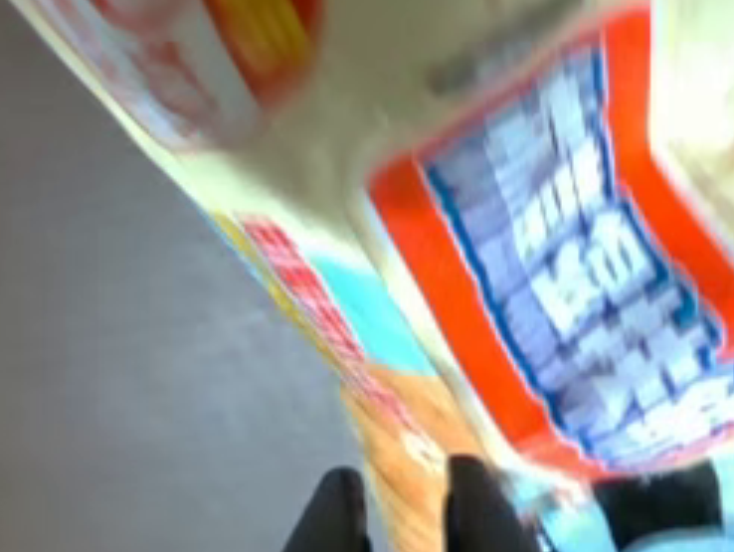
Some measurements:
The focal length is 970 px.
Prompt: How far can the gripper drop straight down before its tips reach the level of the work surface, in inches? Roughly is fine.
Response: 3 inches.

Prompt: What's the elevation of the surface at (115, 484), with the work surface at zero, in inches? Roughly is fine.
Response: 0 inches.

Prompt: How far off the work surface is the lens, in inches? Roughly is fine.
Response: 6 inches.

